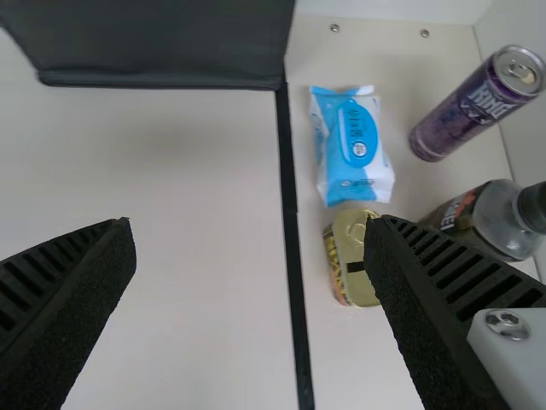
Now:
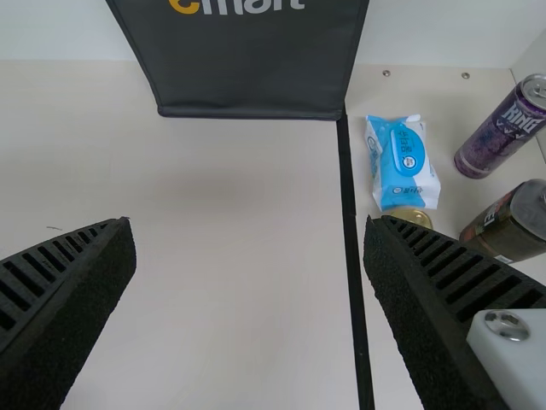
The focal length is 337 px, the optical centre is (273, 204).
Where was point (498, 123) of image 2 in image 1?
[463, 105]
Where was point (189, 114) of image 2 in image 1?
[83, 82]
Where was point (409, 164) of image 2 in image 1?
[359, 152]
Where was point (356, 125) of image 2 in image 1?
[298, 97]
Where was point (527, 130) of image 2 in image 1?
[495, 115]
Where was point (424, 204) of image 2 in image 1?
[375, 198]
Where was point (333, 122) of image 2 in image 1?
[271, 92]
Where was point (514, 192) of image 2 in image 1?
[479, 194]
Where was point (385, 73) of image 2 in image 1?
[332, 27]
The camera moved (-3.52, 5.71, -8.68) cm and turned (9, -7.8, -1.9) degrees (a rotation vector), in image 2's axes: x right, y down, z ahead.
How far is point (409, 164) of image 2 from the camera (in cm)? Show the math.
Same point in image 1: (359, 152)
Lens distortion: small
Without the rotation = (359, 152) rotated by (-9, 7.8, 1.9) degrees = (410, 208)
Disparity in y = 208 - 164 = 44 px
Pixels from centre = 208 - 204 = 4 px
Depth = (focal length × move down - pixels from centre × move ahead) / disparity = (337 × 5.71 - 4 × (-8.68)) / 44 = (1924.27 - (-34.72)) / 44 = 1958.99 / 44 = 44.5 cm
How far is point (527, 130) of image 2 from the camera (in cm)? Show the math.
Same point in image 1: (495, 115)
Lens distortion: small
Without the rotation = (495, 115) rotated by (-9, 7.8, 1.9) degrees = (562, 172)
Disparity in y = 172 - 130 = 42 px
Pixels from centre = 172 - 204 = -32 px
Depth = (focal length × move down - pixels from centre × move ahead) / disparity = (337 × 5.71 - (-32) × (-8.68)) / 42 = (1924.27 - 277.76) / 42 = 1646.51 / 42 = 39.2 cm
